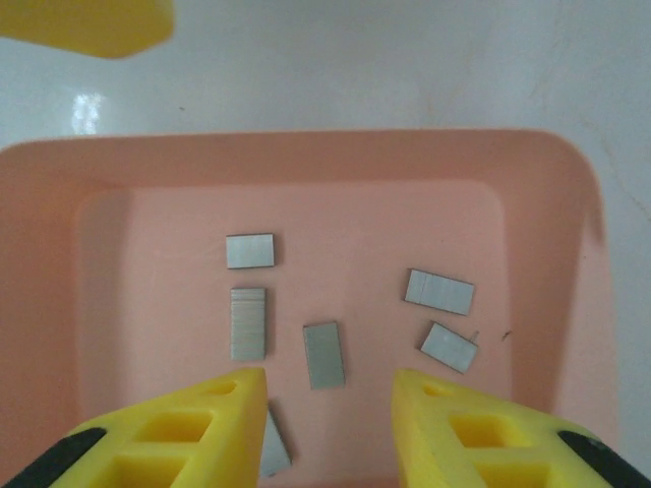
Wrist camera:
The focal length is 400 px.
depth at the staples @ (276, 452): 15 cm
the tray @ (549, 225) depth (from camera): 13 cm
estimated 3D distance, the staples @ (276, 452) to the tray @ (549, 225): 13 cm
